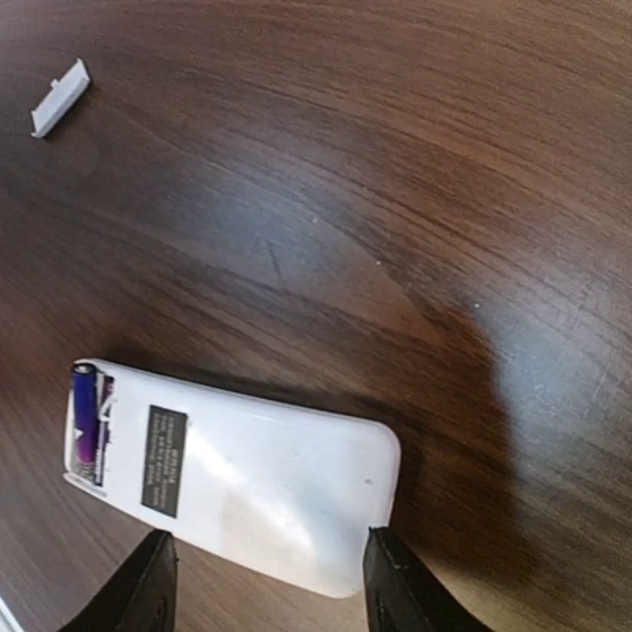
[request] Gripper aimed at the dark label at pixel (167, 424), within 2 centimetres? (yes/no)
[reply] no
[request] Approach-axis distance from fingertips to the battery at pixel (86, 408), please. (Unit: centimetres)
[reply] 7 centimetres
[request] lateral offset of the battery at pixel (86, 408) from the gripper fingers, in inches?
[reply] left by 3 inches
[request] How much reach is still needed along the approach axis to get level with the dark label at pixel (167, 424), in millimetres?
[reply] 53 millimetres
